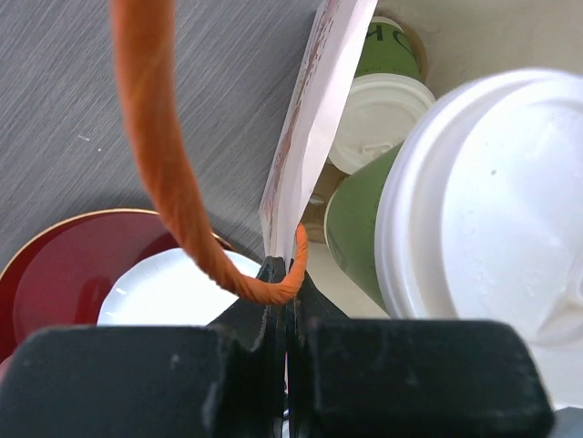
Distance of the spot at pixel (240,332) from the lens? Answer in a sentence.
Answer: In this image, the depth of the spot at pixel (240,332) is roughly 74 millimeters.
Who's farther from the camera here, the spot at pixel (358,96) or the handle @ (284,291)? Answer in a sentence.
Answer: Comparing the spot at pixel (358,96) with the handle @ (284,291), the object at greater depth is the spot at pixel (358,96).
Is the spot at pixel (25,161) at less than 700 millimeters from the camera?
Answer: yes
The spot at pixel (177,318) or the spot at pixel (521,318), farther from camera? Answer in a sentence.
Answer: In this photo, of the spot at pixel (177,318) and the spot at pixel (521,318), the more distant one is the spot at pixel (177,318).
